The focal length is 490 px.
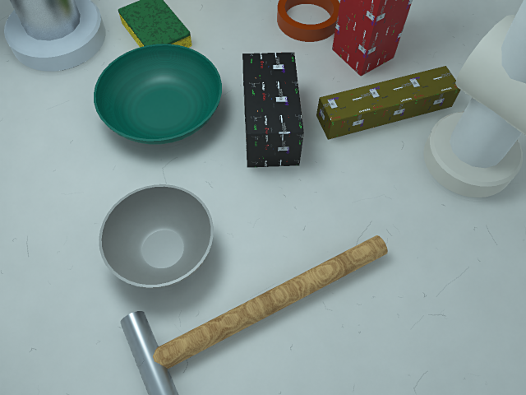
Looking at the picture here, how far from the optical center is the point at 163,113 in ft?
2.254

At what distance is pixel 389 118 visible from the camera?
26.57 inches

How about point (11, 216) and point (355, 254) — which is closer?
point (355, 254)

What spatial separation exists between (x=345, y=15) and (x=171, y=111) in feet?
0.908

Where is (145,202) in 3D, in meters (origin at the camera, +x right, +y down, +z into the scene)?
(-0.140, 0.006, 0.589)

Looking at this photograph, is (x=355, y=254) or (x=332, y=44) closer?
(x=355, y=254)

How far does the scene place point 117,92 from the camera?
0.688 metres

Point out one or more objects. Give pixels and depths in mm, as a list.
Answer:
- bowl (158, 94): 704 mm

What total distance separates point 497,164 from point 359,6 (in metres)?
0.269

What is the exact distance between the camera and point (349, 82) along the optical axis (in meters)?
0.724

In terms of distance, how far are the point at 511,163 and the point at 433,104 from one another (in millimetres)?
132

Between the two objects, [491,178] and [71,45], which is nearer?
[491,178]

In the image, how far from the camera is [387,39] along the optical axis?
0.697 metres

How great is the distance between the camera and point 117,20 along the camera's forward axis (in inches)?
30.87

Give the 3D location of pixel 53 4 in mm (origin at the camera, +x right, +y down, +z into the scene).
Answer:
(-285, -261, 670)

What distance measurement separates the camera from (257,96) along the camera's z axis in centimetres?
61.5

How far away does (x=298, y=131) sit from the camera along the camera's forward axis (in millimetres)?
589

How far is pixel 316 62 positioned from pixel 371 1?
13.6 cm
